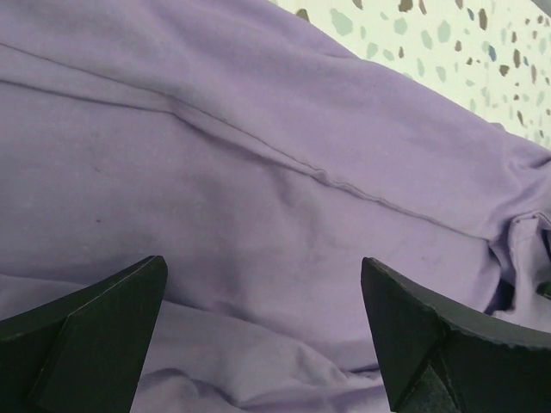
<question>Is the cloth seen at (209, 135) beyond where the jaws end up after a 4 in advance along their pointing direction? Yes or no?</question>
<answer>No</answer>
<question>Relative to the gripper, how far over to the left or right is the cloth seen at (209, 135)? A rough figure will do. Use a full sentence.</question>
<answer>For the fingers to line up with the cloth seen at (209, 135), the hand should shift 1 in to the left.</answer>
